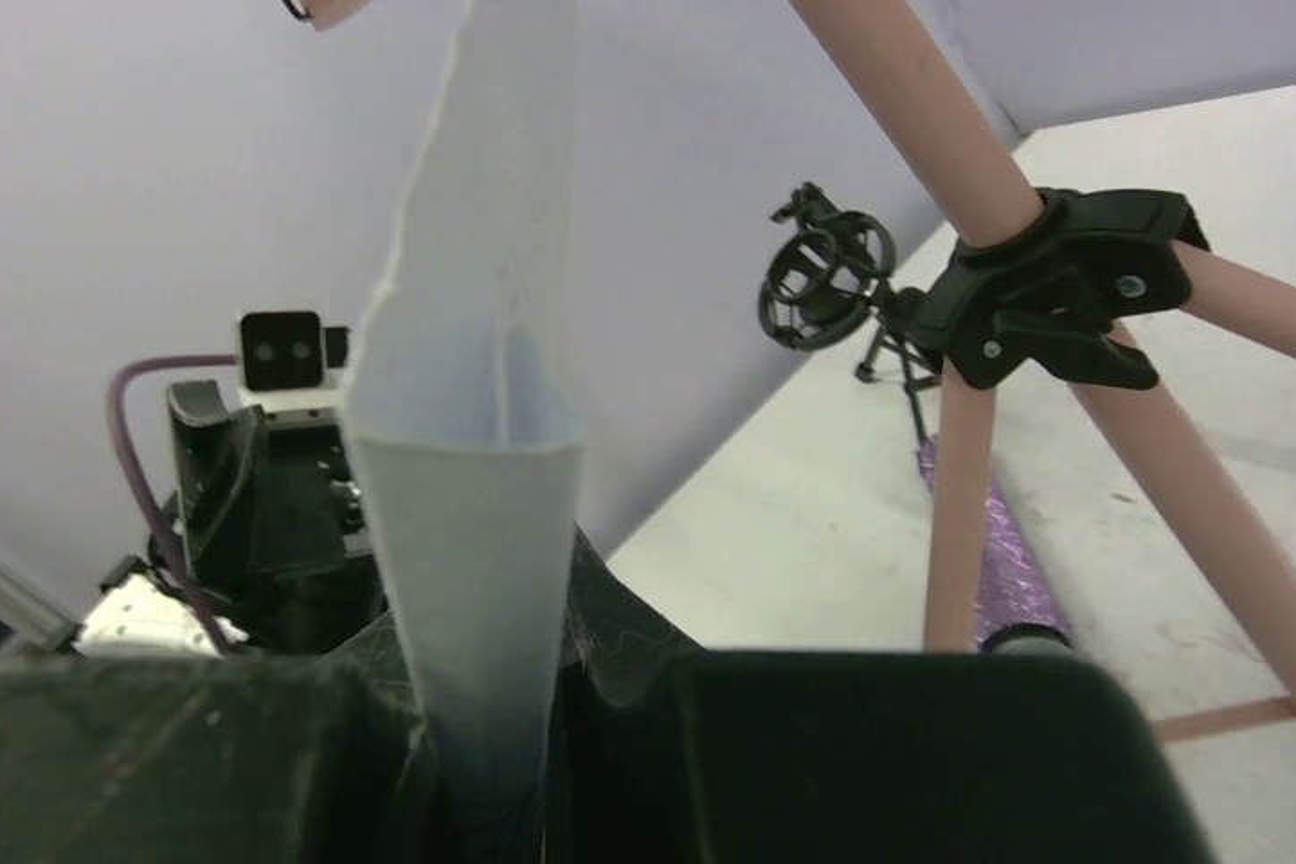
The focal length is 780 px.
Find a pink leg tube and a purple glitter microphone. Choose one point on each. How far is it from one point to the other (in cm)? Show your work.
Pink leg tube: pixel (1242, 301), depth ≈ 16.9 cm
Purple glitter microphone: pixel (1019, 621), depth ≈ 37.2 cm
Difference across the image ≈ 14.2 cm
Depth difference = 37.2 - 16.9 = 20.3 cm
Straight-line distance = √(difference across the image² + depth difference²) = √(14.2² + 20.3²) = 24.8 cm
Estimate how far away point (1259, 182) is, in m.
0.517
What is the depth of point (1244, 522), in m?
0.219
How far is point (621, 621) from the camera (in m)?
0.090
